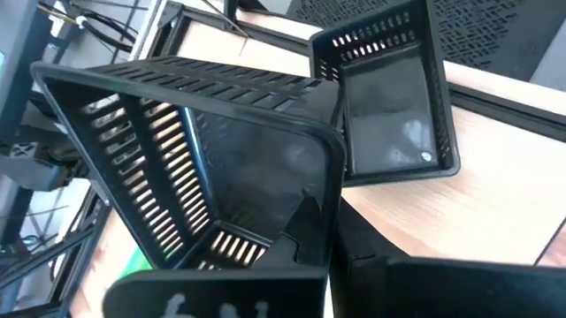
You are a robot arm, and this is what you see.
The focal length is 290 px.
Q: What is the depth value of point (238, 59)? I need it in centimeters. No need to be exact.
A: 49 centimeters
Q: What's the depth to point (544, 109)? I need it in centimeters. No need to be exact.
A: 25 centimeters
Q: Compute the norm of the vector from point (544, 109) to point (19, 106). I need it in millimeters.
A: 1125 millimeters
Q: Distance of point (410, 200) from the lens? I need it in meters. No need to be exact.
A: 0.31 meters
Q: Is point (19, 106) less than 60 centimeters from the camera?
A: no
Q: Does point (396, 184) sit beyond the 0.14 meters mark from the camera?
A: yes
